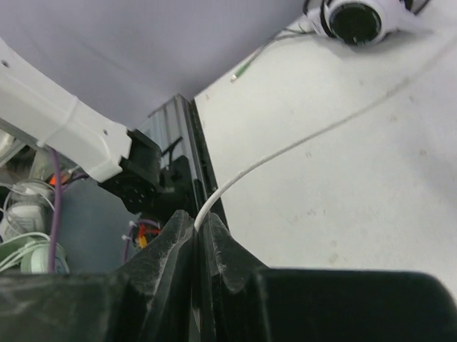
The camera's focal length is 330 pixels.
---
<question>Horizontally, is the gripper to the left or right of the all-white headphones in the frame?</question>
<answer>left</answer>
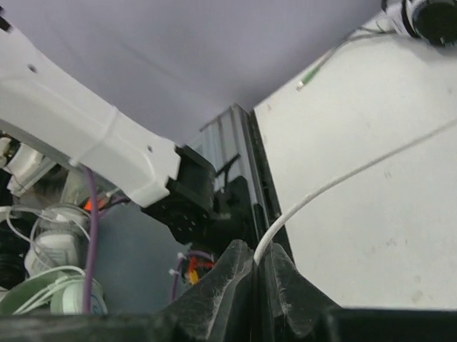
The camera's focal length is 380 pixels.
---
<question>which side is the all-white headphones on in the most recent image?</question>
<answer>right</answer>
